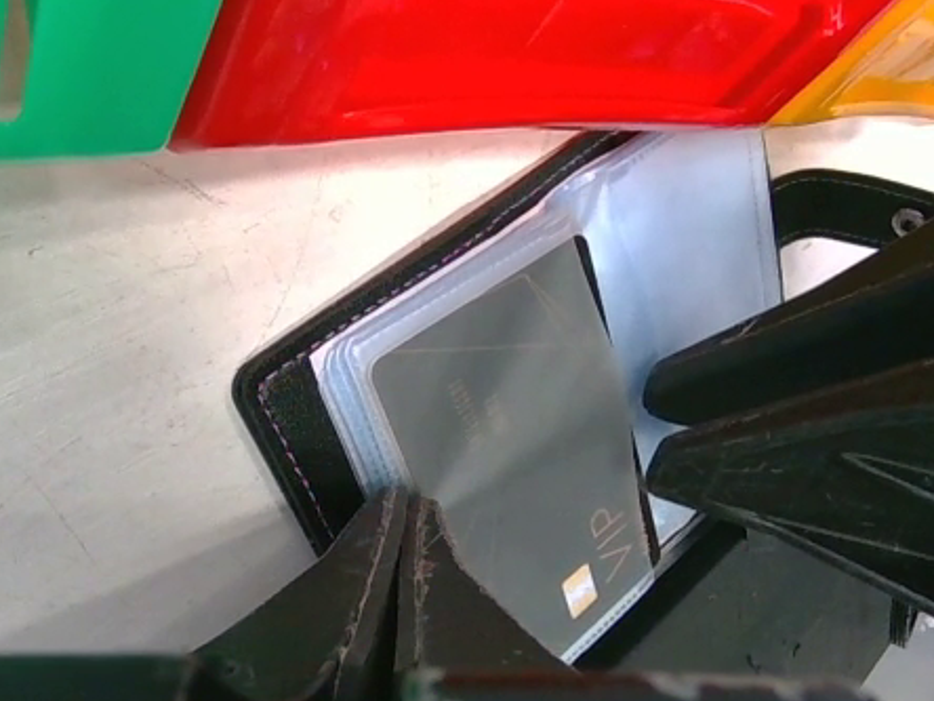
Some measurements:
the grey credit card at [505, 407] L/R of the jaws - right
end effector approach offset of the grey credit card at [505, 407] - 25 millimeters
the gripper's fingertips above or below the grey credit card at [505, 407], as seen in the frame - below
